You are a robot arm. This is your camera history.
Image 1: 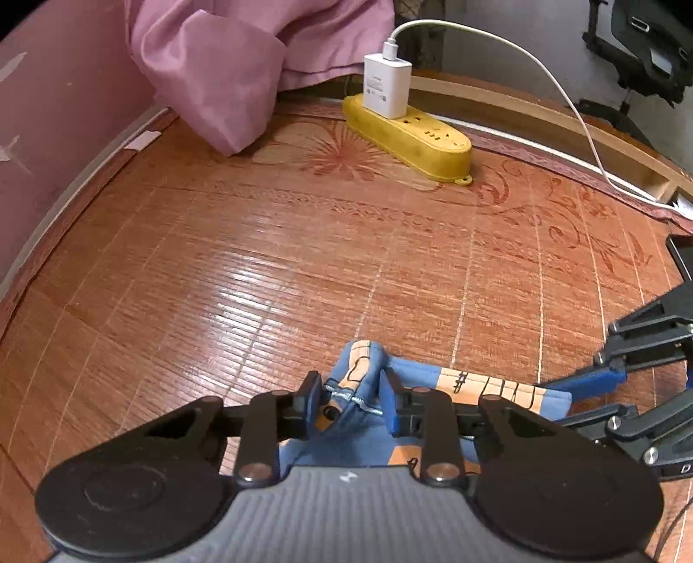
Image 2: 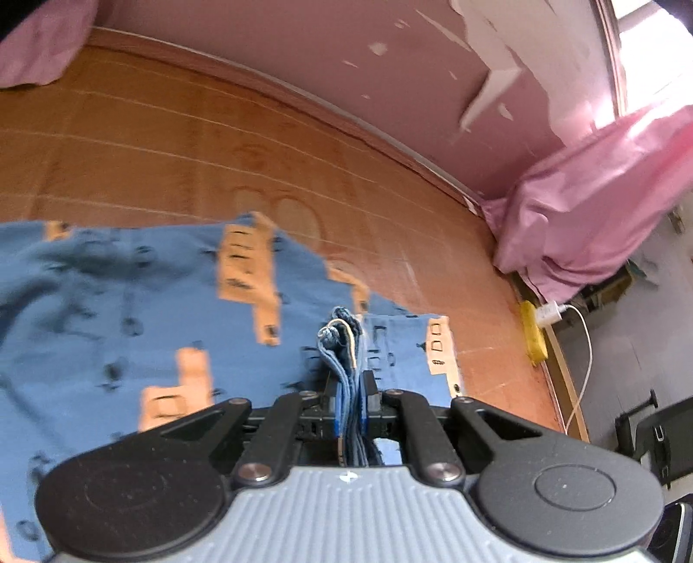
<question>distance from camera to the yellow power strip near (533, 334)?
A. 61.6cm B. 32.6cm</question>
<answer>A.</answer>
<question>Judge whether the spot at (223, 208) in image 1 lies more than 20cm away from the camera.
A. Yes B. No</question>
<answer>A.</answer>
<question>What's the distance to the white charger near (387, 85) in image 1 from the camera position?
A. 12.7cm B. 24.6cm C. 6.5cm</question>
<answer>B.</answer>
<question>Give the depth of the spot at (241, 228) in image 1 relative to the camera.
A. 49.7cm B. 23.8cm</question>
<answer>B.</answer>
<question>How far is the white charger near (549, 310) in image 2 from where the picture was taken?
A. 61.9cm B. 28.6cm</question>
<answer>A.</answer>
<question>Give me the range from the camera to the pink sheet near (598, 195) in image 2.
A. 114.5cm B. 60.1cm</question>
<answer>B.</answer>
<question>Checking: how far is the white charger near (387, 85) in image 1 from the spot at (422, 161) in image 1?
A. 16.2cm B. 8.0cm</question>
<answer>B.</answer>
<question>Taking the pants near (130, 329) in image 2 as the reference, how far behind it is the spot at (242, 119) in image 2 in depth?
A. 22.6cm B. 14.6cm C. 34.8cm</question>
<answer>B.</answer>
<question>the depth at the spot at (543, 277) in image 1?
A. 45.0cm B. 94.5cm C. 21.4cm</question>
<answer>C.</answer>
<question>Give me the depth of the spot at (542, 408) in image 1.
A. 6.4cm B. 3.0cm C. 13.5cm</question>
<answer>C.</answer>
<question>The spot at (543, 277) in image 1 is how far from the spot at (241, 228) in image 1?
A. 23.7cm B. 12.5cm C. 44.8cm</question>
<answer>A.</answer>
